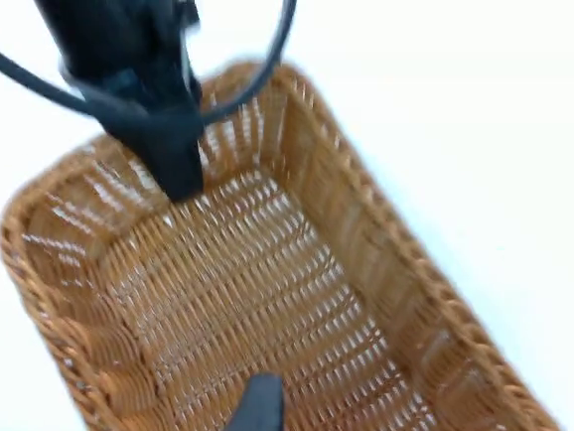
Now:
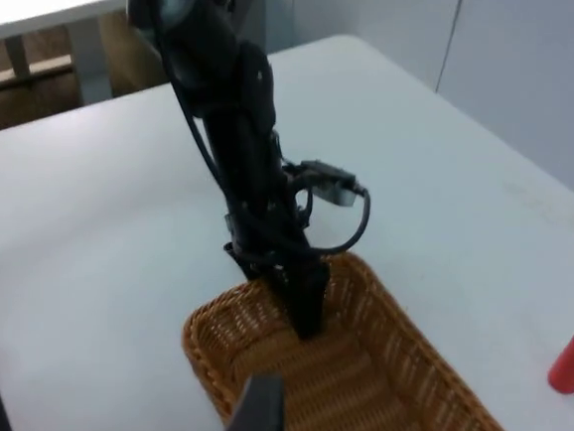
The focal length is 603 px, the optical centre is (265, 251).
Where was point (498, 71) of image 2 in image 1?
out of view
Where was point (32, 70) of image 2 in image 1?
out of view
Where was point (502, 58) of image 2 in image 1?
out of view
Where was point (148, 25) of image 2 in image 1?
out of view
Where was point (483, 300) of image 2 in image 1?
out of view
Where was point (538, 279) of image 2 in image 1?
out of view
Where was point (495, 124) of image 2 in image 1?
out of view
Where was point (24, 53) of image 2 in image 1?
out of view
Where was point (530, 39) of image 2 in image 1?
out of view
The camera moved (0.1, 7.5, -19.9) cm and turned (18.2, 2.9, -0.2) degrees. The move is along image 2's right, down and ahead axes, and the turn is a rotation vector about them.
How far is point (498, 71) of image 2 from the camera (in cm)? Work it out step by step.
In image 1: out of view, so can't triangulate
Depth by eye ≈ 83.2 cm
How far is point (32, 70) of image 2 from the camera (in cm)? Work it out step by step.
In image 1: out of view, so can't triangulate
Depth by eye ≈ 222.5 cm
